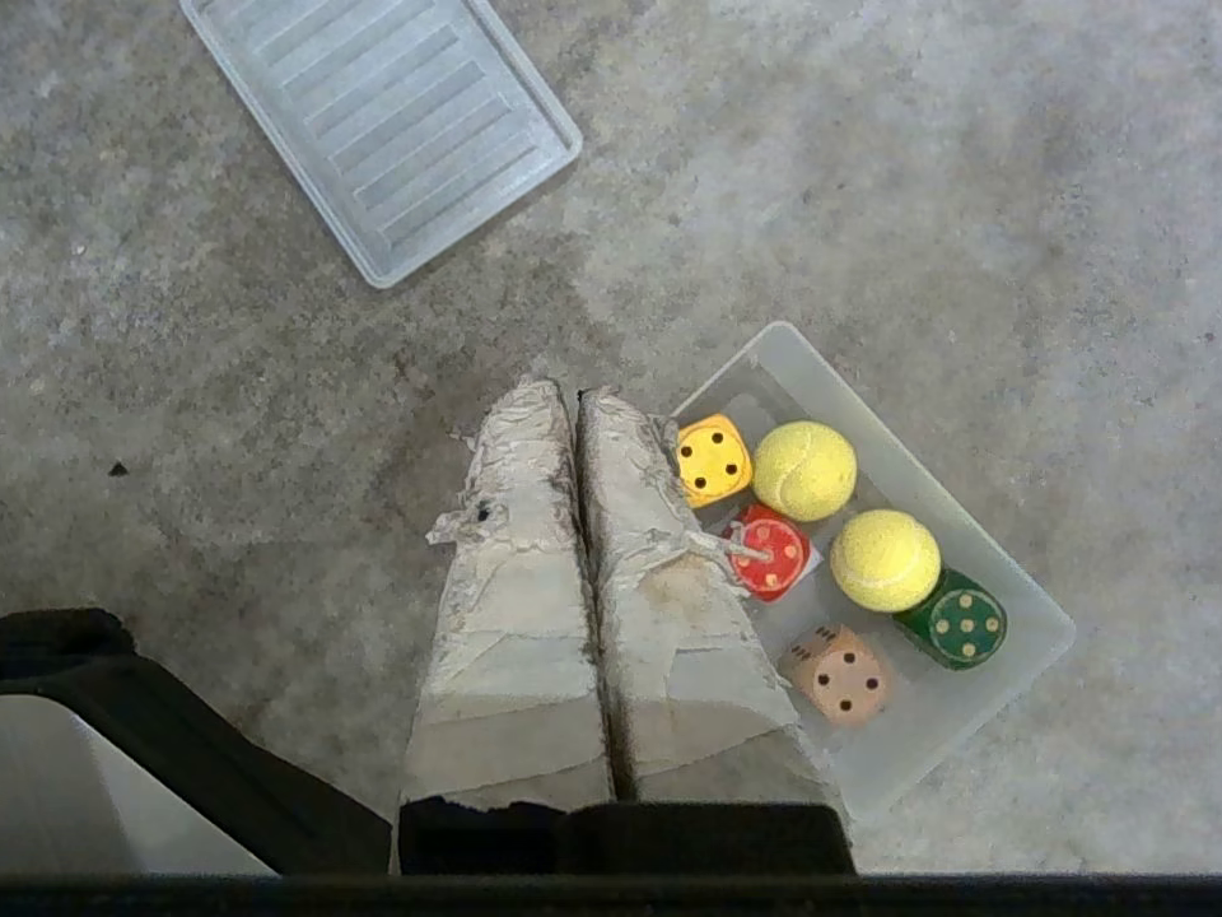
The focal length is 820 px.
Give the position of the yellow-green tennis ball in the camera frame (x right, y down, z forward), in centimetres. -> [19.1, -0.1, 50.7]
